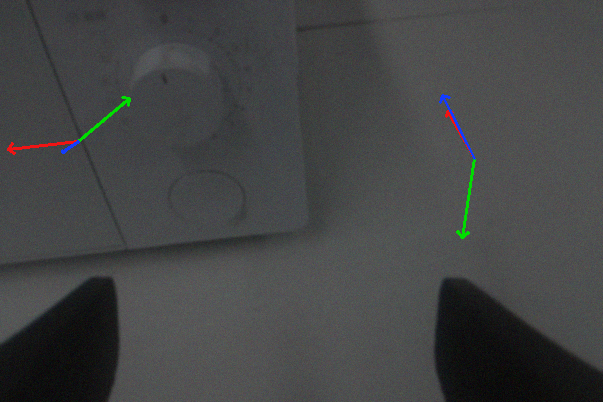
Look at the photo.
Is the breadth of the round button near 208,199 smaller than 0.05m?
Yes.

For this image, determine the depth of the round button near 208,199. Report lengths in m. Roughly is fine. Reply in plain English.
0.27m from the camera.

